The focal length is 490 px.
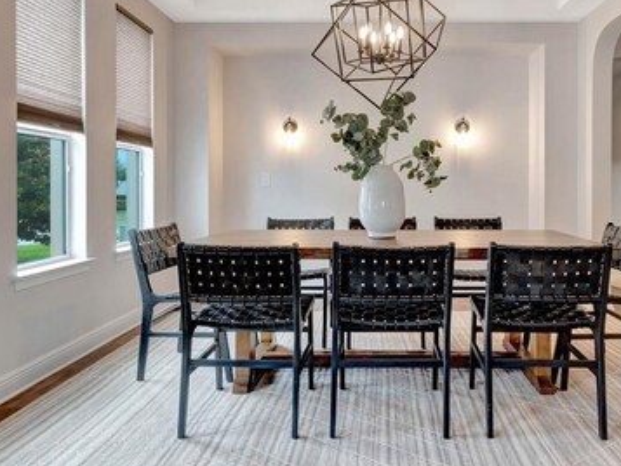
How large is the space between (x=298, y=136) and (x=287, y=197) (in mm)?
653

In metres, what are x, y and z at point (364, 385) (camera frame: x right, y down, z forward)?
(0.31, 0.82, 2.75)

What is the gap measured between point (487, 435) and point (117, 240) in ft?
9.98

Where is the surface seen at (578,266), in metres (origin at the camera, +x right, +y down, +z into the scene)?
(1.13, 0.14, 1.96)

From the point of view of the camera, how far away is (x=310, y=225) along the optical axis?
147 inches

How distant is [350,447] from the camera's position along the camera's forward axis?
213 cm

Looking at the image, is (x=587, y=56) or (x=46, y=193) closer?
(x=46, y=193)

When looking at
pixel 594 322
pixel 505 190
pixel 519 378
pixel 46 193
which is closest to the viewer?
pixel 594 322

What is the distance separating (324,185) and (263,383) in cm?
274

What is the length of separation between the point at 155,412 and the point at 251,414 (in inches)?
18.2

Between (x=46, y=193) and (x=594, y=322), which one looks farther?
(x=46, y=193)

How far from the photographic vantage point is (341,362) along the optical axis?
2222mm

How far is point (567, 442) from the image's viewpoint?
2043 millimetres

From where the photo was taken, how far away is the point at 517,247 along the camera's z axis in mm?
1973

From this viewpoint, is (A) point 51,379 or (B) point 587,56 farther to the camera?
(B) point 587,56

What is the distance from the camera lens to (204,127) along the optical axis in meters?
4.94

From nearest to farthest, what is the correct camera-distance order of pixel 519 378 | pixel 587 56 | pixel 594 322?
pixel 594 322, pixel 519 378, pixel 587 56

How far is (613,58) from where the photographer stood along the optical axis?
14.0 ft

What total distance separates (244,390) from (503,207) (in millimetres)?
3454

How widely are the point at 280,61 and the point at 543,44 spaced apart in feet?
8.75

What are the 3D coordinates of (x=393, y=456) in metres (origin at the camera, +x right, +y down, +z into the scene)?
(0.35, 0.89, 2.03)

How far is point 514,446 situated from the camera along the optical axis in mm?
2046

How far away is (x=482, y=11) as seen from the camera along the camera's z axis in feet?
14.0
